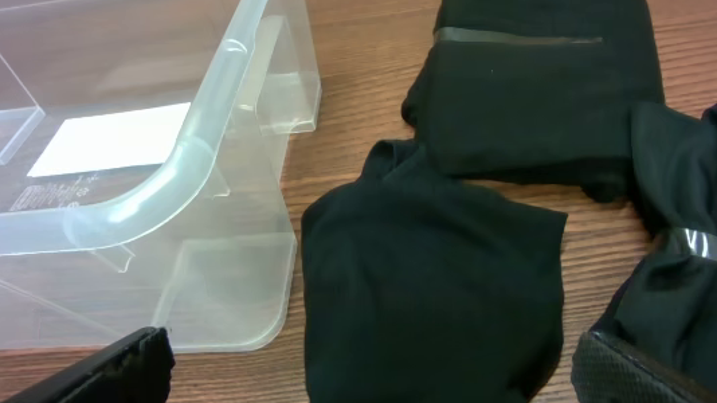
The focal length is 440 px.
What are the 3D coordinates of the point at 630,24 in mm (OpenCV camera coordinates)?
(193, -125, 297)

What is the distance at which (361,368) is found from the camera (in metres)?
0.184

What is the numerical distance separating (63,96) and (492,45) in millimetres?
384

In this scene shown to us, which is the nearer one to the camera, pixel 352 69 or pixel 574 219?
pixel 574 219

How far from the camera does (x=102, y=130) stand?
1.266 feet

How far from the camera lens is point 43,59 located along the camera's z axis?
0.375 meters

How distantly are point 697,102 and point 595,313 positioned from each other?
183mm

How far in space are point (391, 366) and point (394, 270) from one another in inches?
1.67

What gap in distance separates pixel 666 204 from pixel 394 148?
146 mm

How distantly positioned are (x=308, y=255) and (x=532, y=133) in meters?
0.146

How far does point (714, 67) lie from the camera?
11.95 inches

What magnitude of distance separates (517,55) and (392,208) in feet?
0.493

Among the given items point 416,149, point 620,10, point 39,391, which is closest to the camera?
point 39,391

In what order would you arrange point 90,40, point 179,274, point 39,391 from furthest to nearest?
point 90,40
point 179,274
point 39,391

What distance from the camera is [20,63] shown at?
38.1 centimetres

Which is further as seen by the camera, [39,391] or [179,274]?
[179,274]

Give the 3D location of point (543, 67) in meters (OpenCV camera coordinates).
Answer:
(0.120, -0.087, 0.276)

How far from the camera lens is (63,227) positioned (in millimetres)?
126

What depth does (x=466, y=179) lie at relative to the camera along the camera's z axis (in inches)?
10.48

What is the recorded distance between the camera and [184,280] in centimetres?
17.7

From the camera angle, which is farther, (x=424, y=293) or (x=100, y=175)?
(x=100, y=175)

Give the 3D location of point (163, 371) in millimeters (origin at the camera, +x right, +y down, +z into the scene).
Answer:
(-42, 36, 95)

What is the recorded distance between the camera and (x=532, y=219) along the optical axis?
0.715 ft
